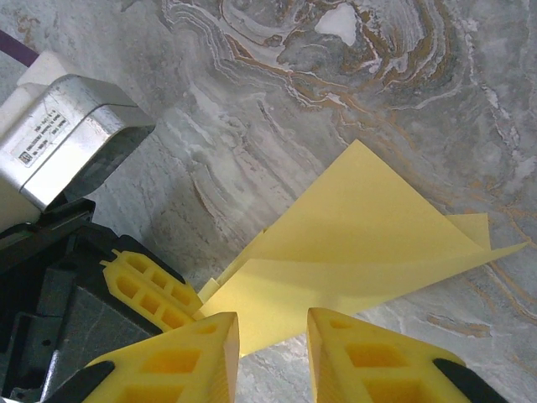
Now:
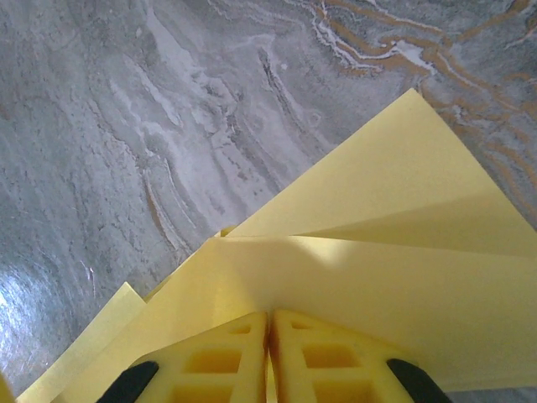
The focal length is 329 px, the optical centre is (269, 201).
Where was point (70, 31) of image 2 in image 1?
[138, 96]
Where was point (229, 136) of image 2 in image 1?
[244, 148]
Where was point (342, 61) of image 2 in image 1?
[302, 104]
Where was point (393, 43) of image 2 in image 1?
[326, 94]
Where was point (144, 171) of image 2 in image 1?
[192, 173]
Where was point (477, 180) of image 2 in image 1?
[371, 155]
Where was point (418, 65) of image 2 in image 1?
[339, 104]
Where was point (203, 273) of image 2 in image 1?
[234, 227]
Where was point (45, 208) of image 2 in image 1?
[121, 206]
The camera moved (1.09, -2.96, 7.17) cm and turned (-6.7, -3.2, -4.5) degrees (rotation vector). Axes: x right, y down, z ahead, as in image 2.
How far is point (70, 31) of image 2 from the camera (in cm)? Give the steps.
Same point in image 1: (138, 96)
Lens distortion: small
Corrected for the turn = (138, 96) rotated by (6.7, 3.2, 4.5) degrees = (164, 45)
Shift in x = 164 - 70 = 94 px
Pixels from centre = 164 - 269 = -105 px
Depth = (focal length * move right - pixels from centre * move ahead) / shift = (329 * 1.09 - (-105) * 7.17) / 94 = (358.61 - (-752.85)) / 94 = 1111.46 / 94 = 11.8 cm
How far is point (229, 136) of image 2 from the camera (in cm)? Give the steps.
Same point in image 1: (244, 148)
Lens distortion: small
Corrected for the turn = (244, 148) rotated by (6.7, 3.2, 4.5) degrees = (268, 107)
Shift in x = 268 - 229 = 39 px
Pixels from centre = 268 - 269 = -1 px
Depth = (focal length * move right - pixels from centre * move ahead) / shift = (329 * 1.09 - (-1) * 7.17) / 39 = (358.61 - (-7.17)) / 39 = 365.78 / 39 = 9.4 cm
